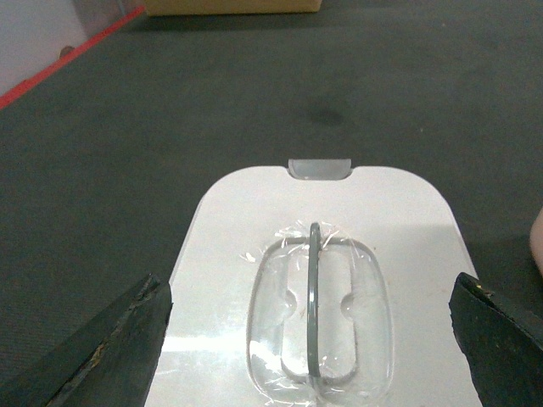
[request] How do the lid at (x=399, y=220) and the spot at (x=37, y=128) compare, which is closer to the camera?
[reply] The lid at (x=399, y=220) is nearer the lens.
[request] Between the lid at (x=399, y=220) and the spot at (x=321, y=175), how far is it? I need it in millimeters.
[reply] I get 87 mm.
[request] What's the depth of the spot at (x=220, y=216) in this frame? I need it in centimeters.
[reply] It's 29.4 cm away.
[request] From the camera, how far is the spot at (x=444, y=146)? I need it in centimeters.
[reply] Estimated at 40.4 cm.
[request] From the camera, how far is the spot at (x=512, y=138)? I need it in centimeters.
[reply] 40.6 cm, roughly.
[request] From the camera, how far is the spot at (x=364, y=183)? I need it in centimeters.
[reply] It's roughly 30.8 cm from the lens.
